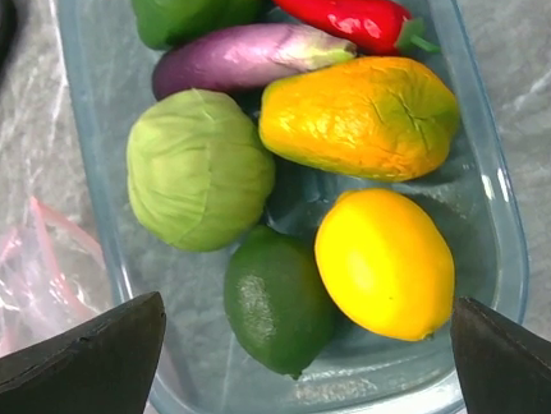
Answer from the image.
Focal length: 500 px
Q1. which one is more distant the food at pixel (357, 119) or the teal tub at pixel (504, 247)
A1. the food

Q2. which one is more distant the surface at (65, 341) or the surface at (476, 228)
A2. the surface at (476, 228)

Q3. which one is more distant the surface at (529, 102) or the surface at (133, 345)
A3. the surface at (529, 102)

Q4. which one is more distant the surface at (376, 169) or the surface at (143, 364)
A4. the surface at (376, 169)

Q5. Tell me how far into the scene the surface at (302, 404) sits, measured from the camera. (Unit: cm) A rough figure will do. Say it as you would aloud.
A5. thirty-four centimetres

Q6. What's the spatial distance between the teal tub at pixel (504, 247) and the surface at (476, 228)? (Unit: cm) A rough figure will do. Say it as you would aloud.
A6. eight centimetres

